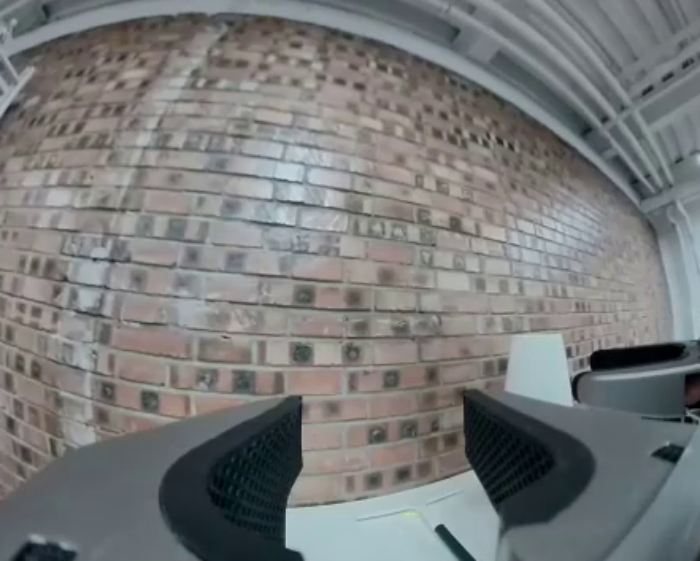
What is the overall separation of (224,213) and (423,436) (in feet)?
2.31

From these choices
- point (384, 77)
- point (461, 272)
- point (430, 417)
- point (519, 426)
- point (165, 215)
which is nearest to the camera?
point (519, 426)

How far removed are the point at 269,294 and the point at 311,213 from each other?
212 millimetres

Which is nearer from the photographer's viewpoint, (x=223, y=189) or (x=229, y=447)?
(x=229, y=447)

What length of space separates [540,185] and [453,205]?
0.64 metres

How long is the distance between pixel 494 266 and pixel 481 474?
0.74 m

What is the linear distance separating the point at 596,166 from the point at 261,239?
99.22 inches

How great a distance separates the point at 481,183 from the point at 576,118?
1.82m

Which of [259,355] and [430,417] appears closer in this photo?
[259,355]

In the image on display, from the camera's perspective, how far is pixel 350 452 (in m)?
0.47

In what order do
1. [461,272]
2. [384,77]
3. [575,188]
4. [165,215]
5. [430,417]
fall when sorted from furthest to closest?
[575,188] > [384,77] > [461,272] > [430,417] > [165,215]

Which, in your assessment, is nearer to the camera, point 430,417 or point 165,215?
point 165,215

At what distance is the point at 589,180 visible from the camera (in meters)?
1.13

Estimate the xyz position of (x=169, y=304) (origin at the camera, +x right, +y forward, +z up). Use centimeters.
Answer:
(-37.7, 44.9, -4.9)

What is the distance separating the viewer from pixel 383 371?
52.6 centimetres

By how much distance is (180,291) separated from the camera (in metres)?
0.46

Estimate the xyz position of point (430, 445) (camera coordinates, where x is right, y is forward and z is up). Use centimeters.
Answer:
(19.2, 51.2, -42.1)

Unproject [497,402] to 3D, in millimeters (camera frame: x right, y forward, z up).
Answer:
(49, 66, -42)

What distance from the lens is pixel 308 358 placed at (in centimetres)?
49.6

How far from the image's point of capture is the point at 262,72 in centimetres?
61.6

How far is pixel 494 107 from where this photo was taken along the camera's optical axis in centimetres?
92.2

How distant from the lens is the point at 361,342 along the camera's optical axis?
20.81 inches

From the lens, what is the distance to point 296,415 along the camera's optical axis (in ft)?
0.29
